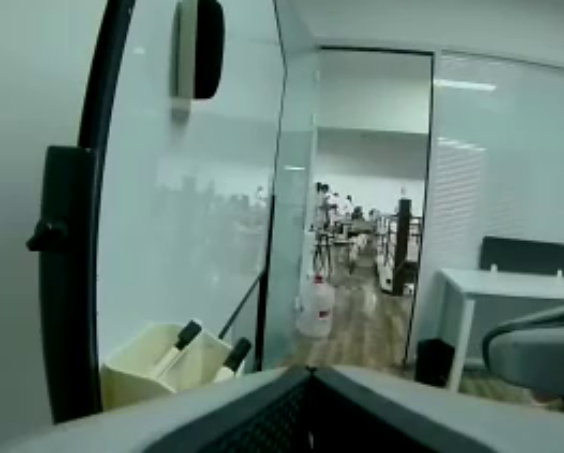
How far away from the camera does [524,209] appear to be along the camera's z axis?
6.382ft

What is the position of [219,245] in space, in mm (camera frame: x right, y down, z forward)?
(-117, 37, 608)

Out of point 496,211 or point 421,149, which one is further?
point 421,149

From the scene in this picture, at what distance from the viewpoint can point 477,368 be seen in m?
1.963

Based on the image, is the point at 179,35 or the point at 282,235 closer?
the point at 179,35

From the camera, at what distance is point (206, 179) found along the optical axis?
0.484m

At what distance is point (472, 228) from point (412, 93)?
3.956ft

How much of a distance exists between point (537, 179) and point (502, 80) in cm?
77.6

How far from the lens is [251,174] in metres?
0.858

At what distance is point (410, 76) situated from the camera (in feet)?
7.717

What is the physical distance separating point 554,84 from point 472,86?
0.691 metres

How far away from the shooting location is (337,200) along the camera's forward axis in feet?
9.947

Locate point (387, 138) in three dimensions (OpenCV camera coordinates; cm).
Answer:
(95.2, -80.3, 278.0)

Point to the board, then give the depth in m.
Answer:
(183,228), 0.409 m

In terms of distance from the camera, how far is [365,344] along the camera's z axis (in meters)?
2.521

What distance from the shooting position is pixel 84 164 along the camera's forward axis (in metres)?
0.199

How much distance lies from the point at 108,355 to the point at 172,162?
0.208m

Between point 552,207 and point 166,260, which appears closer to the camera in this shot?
point 166,260
